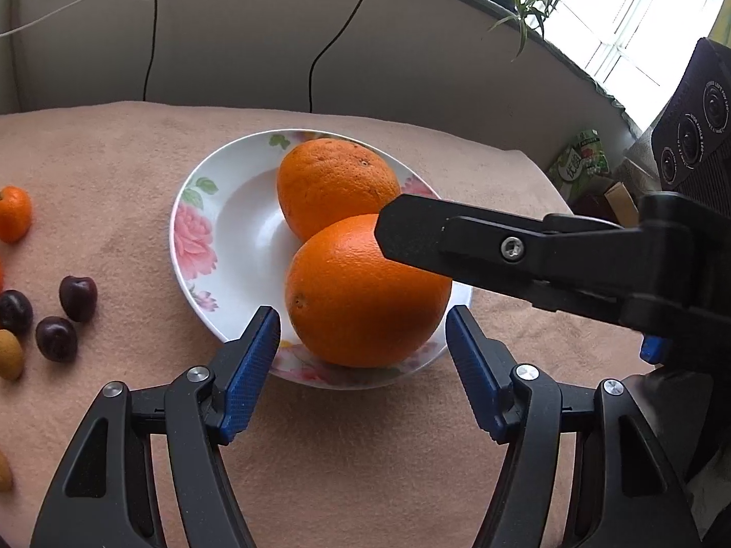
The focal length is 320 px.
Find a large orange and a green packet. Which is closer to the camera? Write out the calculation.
Large orange: at (358, 308), depth ≈ 10.1 cm
Green packet: at (579, 171), depth ≈ 67.6 cm
Comparison: 10.1 < 67.6
Answer: large orange
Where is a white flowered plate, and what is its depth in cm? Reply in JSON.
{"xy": [232, 247], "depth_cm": 16.5}
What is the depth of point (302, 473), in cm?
10.8
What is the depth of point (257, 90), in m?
0.386
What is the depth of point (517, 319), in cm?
21.6
